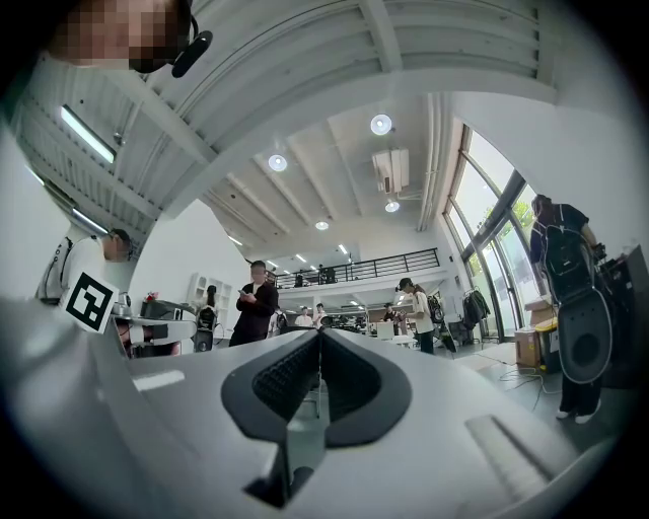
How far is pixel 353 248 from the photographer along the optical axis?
23.611 feet

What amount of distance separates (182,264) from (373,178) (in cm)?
631.5

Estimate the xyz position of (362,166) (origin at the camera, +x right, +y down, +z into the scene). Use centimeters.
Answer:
(146.2, -302.5, 479.4)

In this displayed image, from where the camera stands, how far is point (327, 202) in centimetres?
633.1

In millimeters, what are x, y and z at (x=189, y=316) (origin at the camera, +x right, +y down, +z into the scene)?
(-1806, 868, 1636)

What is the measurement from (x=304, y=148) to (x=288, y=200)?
7.591ft

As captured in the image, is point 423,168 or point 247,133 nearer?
point 247,133

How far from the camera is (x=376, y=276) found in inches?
229.26

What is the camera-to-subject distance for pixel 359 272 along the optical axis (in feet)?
20.338

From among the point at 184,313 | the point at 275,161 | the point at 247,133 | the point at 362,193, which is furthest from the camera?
the point at 362,193

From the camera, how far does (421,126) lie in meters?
3.168

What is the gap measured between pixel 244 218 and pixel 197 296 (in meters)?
5.027

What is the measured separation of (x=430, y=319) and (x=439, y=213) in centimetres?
484.7

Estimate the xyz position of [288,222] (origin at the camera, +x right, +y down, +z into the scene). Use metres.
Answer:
(-1.625, -1.602, 7.628)

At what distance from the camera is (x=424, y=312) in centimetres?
178.6

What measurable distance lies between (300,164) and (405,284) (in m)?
4.935

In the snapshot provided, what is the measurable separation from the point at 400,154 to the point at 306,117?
395.6 cm

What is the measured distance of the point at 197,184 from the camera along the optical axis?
1.452 metres

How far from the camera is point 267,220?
23.468 ft

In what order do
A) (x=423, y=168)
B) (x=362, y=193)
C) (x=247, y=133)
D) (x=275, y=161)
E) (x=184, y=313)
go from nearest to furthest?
(x=247, y=133), (x=184, y=313), (x=275, y=161), (x=423, y=168), (x=362, y=193)

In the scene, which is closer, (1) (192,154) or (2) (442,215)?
(1) (192,154)

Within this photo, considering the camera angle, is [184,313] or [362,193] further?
[362,193]

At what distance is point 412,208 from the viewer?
591.3cm
